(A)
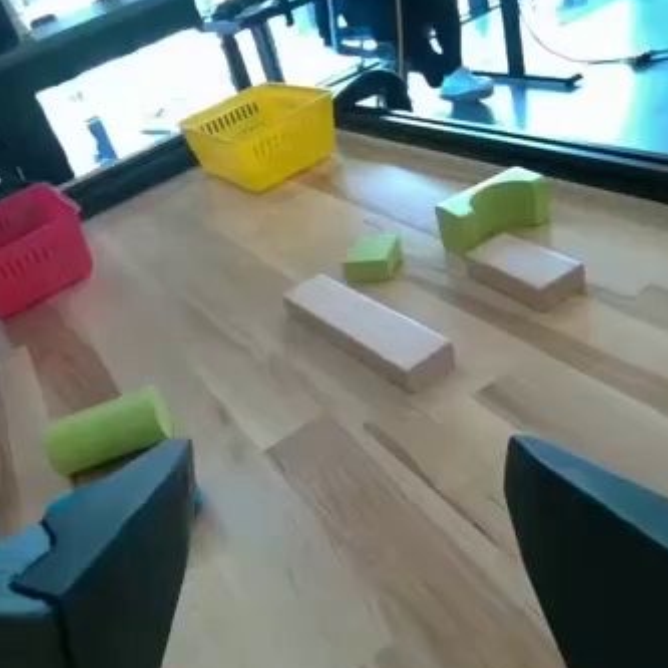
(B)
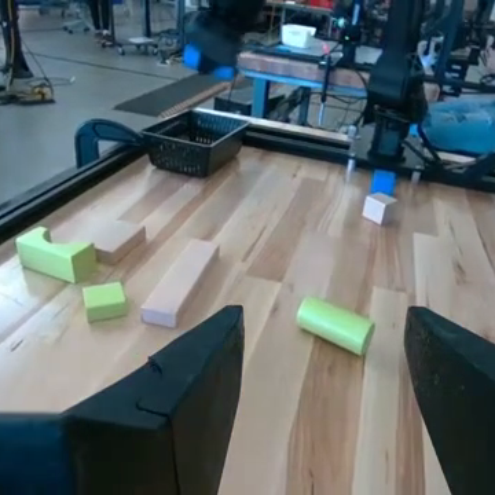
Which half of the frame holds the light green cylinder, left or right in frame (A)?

Left

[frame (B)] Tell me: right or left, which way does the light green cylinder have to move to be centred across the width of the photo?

Left

